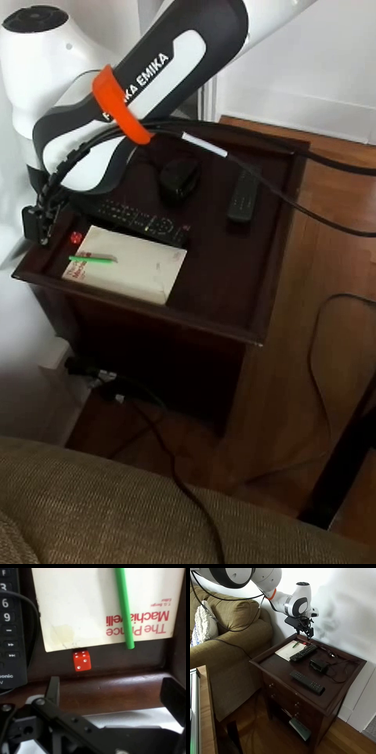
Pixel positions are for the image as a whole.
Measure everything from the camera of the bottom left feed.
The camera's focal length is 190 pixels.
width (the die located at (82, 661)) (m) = 0.017
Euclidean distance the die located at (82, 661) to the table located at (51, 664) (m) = 0.032
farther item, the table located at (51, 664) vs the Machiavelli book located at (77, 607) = table
